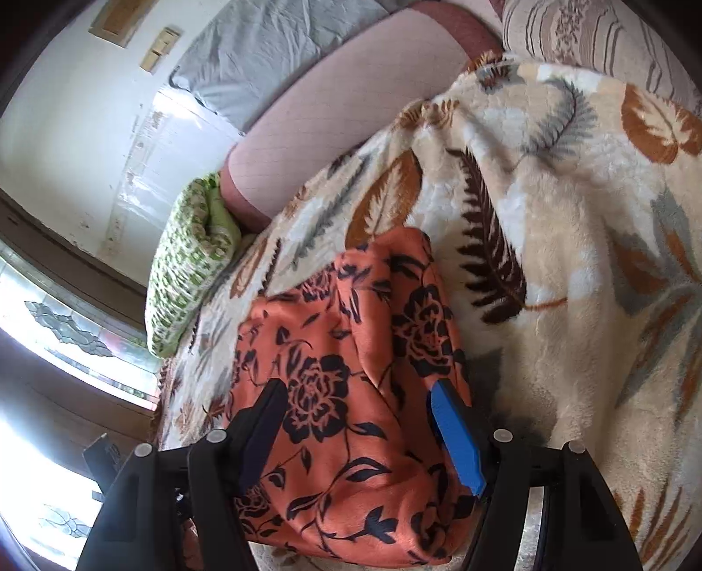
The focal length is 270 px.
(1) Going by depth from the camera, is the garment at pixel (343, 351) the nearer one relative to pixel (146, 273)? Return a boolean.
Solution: True
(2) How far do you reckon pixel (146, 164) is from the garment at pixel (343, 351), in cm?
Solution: 111.2 cm
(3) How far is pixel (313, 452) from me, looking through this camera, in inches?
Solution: 5.9 in
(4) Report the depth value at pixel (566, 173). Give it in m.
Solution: 0.151 m
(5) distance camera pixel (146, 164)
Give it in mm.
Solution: 756 mm
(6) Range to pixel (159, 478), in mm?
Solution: 49 mm
